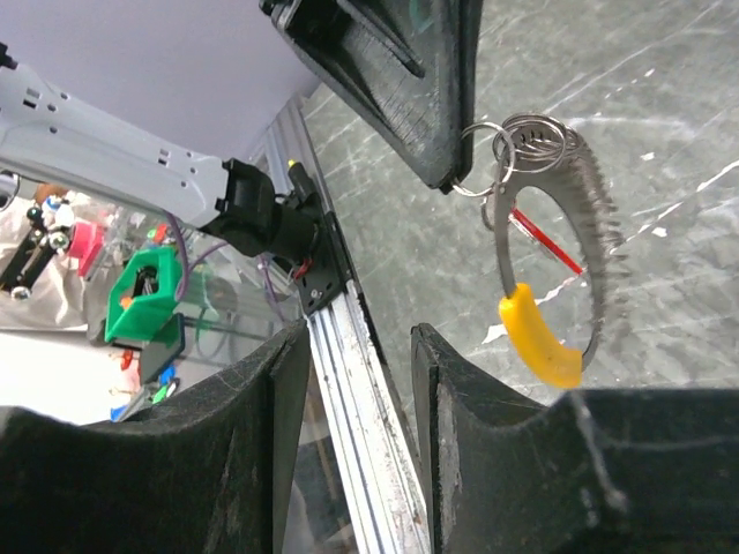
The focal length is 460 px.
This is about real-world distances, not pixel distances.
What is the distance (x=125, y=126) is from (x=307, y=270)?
0.819 ft

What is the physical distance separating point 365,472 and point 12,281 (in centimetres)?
136.4

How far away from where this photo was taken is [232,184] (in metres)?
0.486

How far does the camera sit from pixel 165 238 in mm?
928

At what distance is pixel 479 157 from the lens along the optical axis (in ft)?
1.423

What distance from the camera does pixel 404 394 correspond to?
0.421m

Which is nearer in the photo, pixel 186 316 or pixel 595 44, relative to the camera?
pixel 595 44

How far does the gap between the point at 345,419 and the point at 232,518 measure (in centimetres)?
40.8

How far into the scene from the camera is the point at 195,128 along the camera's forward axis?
74.4 cm

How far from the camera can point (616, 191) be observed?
13.12 inches

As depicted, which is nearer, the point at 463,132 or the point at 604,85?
the point at 463,132

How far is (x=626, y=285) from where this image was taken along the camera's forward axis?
0.311m

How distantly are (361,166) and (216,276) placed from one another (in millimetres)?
363

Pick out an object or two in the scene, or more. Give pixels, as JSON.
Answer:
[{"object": "keyring", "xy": [505, 157]}, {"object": "curved yellow tag", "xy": [538, 337]}]

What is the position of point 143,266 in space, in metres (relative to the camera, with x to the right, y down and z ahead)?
(-0.442, -0.015, 0.851)

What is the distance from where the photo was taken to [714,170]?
0.291 m

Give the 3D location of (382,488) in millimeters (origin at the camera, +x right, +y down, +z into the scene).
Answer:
(4, 195, 409)

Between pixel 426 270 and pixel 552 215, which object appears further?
pixel 426 270
